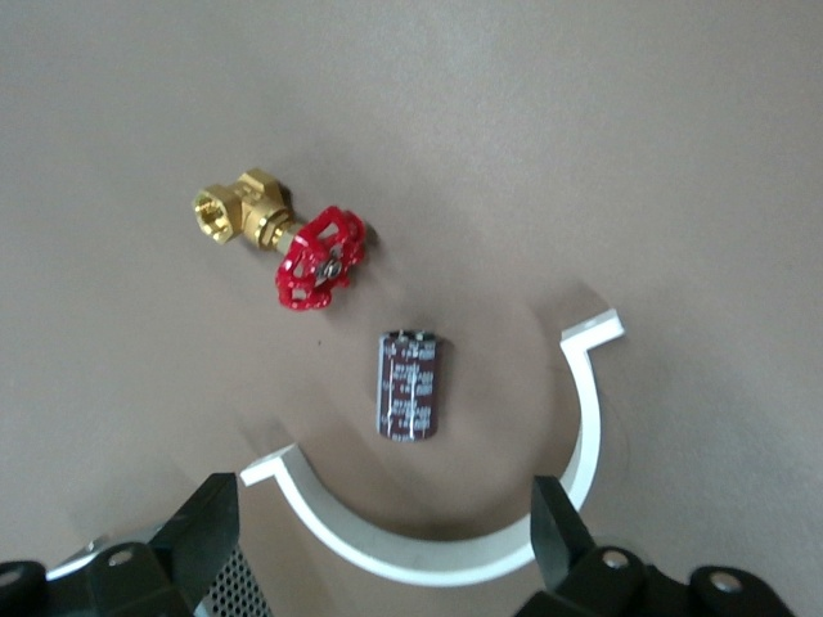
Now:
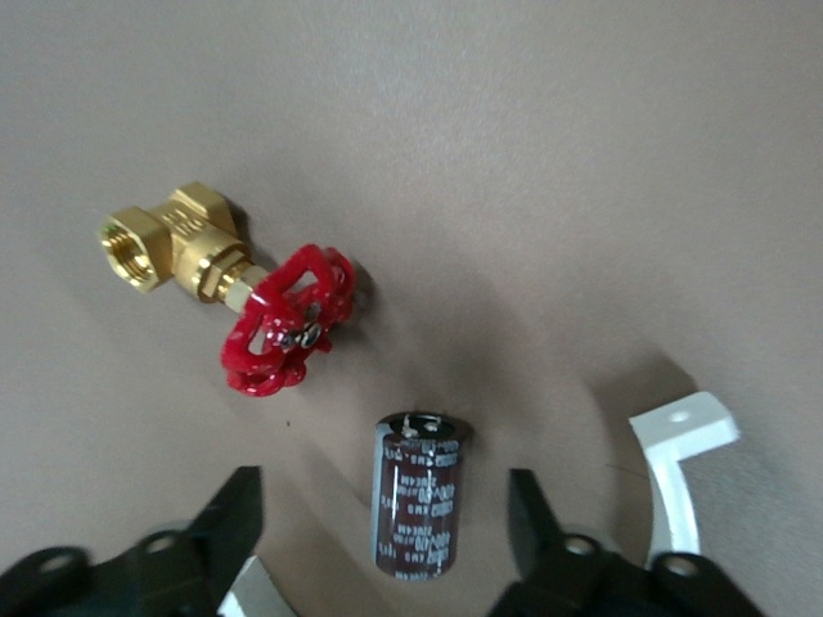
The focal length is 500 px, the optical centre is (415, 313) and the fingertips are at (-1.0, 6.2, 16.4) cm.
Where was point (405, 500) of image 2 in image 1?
[398, 382]
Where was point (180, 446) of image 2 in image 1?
[243, 358]
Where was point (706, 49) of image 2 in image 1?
[606, 67]
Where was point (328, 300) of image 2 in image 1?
[346, 245]
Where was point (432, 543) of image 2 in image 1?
[417, 414]
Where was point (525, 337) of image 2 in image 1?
[486, 273]
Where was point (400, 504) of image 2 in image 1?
[394, 385]
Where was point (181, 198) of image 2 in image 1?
[246, 179]
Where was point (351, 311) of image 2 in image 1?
[363, 257]
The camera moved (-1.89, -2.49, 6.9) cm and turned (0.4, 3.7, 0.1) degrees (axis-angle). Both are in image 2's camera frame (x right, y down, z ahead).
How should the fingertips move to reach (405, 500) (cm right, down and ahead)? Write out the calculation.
In image 1: (398, 382)
Lens distortion: small
Corrected for the turn = (398, 382) rotated by (-0.4, -3.7, -0.1) degrees = (366, 386)
Disparity in y = 386 - 500 = -114 px
Pixels from centre = 386 - 313 = 73 px
Depth = (focal length · move down - pixels from centre · move ahead) / disparity = (500 · (-2.49) - 73 · 6.9) / (-114) = (-1245 - 503.7) / (-114) = -1748.7 / (-114) = 15.3 cm
Right of the camera = (x - centre x) · depth / focal length = (405 - 415) · 15.3 / 500 = -0.3 cm
Down from the camera = (y - centre y) · depth / focal length = (500 - 313) · 15.3 / 500 = 5.7 cm
From the fingertips = (right, down, depth) - fingertips = (-0.3, 5.7, 15.3) - (-1.0, 6.2, 16.4) = (0.7, -0.5, -1.1) cm
Between the fingers? yes
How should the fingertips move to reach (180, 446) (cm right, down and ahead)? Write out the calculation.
In image 1: (243, 358)
Lens distortion: small
Corrected for the turn = (243, 358) rotated by (-0.4, -3.7, -0.1) degrees = (206, 363)
Disparity in y = 363 - 446 = -83 px
Pixels from centre = 363 - 313 = 50 px
Depth = (focal length · move down - pixels from centre · move ahead) / disparity = (500 · (-2.49) - 50 · 6.9) / (-83) = (-1245 - 345) / (-83) = -1590 / (-83) = 19.2 cm
Right of the camera = (x - centre x) · depth / focal length = (180 - 415) · 19.2 / 500 = -9.0 cm
Down from the camera = (y - centre y) · depth / focal length = (446 - 313) · 19.2 / 500 = 5.1 cm
From the fingertips = (right, down, depth) - fingertips = (-9.0, 5.1, 19.2) - (-1.0, 6.2, 16.4) = (-8.0, -1.1, 2.8) cm
Between the fingers? no
